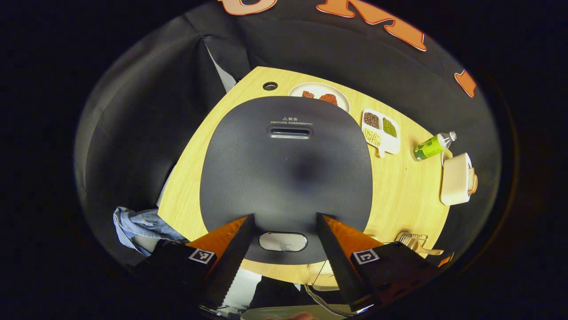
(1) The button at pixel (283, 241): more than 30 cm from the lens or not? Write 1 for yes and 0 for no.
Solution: 0
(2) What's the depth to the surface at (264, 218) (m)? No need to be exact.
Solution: It's about 0.14 m away.
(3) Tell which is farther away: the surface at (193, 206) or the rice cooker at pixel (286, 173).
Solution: I think the surface at (193, 206).
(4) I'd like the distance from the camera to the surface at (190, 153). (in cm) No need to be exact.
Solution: That's 40 cm.
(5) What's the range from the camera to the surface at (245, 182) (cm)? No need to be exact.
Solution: Roughly 15 cm.
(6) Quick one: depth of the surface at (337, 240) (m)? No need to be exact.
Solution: The surface at (337, 240) sits about 0.10 m away.
